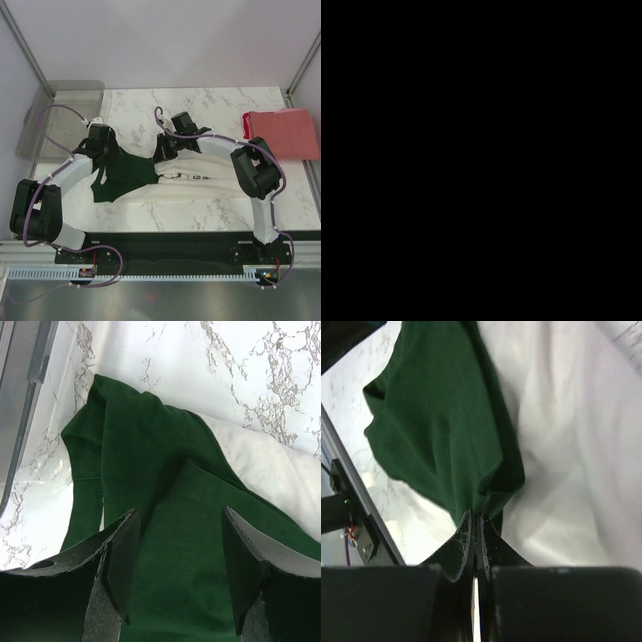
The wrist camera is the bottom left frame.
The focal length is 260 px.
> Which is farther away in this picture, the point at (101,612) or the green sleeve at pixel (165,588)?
That would be the green sleeve at pixel (165,588).
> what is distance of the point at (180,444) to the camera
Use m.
It's roughly 0.186 meters from the lens.
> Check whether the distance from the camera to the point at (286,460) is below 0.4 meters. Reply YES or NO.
YES.
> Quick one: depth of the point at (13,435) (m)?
I'd say 0.112 meters.
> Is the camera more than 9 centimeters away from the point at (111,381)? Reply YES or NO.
YES.
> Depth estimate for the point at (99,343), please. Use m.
It's 0.196 meters away.
